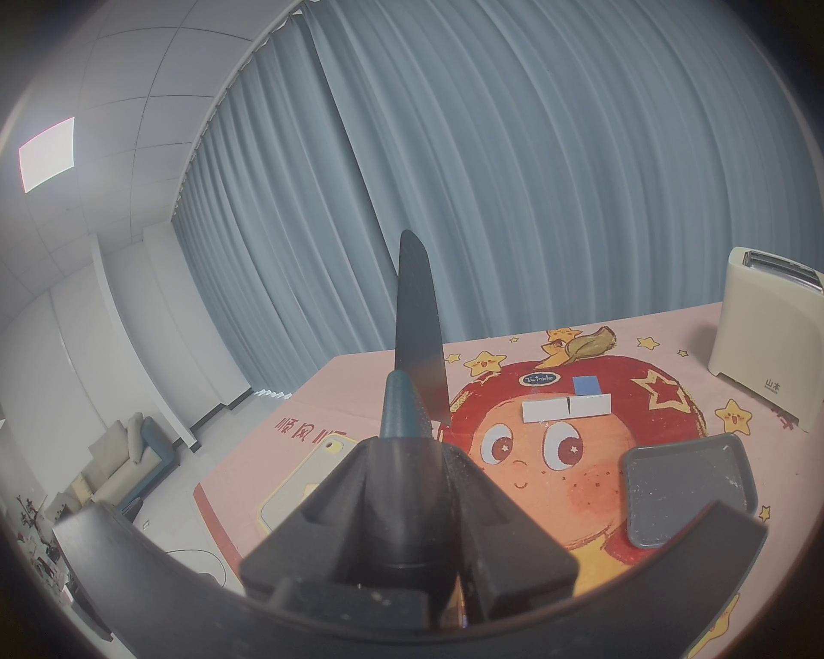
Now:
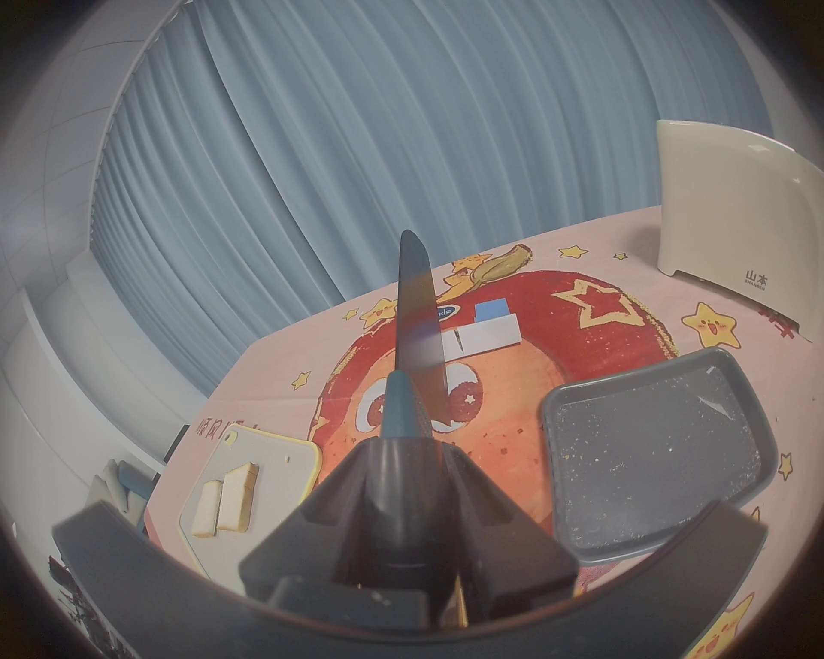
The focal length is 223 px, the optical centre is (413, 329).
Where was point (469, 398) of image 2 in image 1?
[573, 448]
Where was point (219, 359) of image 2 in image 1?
[274, 354]
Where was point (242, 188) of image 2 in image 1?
[342, 211]
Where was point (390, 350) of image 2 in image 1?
[503, 402]
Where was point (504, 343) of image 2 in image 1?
[597, 413]
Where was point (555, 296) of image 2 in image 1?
[633, 381]
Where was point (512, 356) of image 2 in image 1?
[603, 423]
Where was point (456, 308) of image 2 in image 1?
[556, 376]
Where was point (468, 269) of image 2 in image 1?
[562, 341]
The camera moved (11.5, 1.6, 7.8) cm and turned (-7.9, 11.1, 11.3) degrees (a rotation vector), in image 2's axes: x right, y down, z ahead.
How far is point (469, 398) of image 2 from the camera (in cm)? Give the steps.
In image 1: (573, 448)
Lens distortion: too large to triangulate
Depth ≈ 17.3 cm
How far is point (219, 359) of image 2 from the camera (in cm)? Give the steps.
In image 1: (274, 354)
Lens distortion: too large to triangulate
Depth ≈ 165.6 cm
